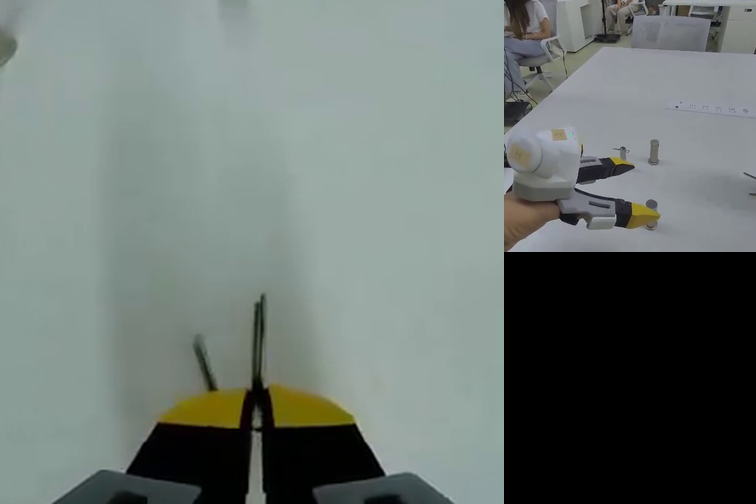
**40 centimetres: is the spot at pixel (403, 222) farther than that from the camera? True or false?**
false

**Let me know the depth of the thin metal cotter pin at (260, 326). Reply in plain English.**
The depth is 15.1 centimetres.

**Less than 7.3 centimetres from the camera: is that where the spot at pixel (330, 396) is? True or false?**
false

**I'd like the distance from the camera to the spot at pixel (158, 299). Reply in plain English.**
Approximately 15.1 centimetres.

**The spot at pixel (158, 299) to the thin metal cotter pin at (260, 326), how far? Reply in plain English.**
It comes to 4.4 centimetres.

**How far away from the viewer does the spot at pixel (85, 85) sit? Reply in plain English.**
Approximately 16.8 centimetres.

**Give me the range from the camera to the spot at pixel (149, 95). Reply in plain English.**
It's roughly 16.9 centimetres from the lens.

**Need depth of the spot at pixel (226, 316) from the camera. Reply in plain English.**
Around 15.1 centimetres.

